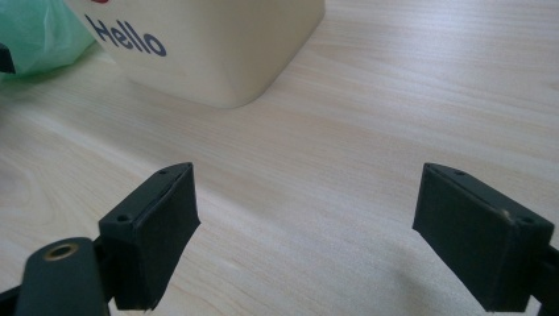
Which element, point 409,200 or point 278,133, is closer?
point 409,200

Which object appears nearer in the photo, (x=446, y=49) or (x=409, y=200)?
(x=409, y=200)

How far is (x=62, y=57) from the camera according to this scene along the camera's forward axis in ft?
0.90

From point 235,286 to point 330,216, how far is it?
2.15 inches

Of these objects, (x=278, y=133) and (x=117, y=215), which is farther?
(x=278, y=133)

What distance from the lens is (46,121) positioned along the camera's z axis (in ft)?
0.77

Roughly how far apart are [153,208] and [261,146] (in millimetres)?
108

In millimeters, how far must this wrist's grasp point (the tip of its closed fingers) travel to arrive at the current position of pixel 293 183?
42

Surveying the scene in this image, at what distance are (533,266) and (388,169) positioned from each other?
0.09m

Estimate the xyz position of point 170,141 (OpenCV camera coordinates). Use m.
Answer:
(-0.072, -0.011, 0.191)

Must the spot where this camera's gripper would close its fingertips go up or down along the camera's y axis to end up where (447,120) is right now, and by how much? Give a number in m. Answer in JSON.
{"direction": "up", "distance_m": 0.027}

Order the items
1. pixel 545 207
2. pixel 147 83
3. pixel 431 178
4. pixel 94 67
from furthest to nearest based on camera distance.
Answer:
pixel 94 67 → pixel 147 83 → pixel 545 207 → pixel 431 178

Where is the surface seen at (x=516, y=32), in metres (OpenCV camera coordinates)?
(0.153, -0.081, 0.184)

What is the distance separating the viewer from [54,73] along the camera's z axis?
0.28m

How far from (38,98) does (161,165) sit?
0.574ft

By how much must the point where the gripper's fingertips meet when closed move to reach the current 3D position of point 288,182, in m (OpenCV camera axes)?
(-0.004, 0.007, 0.043)

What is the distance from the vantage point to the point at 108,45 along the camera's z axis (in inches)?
8.19

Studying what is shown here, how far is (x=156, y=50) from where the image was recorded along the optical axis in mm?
180

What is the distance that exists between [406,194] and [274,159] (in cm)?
7.1

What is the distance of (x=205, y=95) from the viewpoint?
0.650 feet

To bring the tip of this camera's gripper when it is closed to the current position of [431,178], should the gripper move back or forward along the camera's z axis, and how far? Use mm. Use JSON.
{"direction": "back", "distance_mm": 25}

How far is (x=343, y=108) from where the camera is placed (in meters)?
0.18

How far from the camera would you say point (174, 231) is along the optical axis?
80 mm

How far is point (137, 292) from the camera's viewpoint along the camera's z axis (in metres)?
0.07

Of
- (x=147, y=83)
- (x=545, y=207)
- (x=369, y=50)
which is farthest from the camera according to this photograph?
(x=147, y=83)

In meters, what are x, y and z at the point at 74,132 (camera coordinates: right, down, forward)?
(-0.157, -0.020, 0.219)

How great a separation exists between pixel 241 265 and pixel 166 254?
0.213 ft
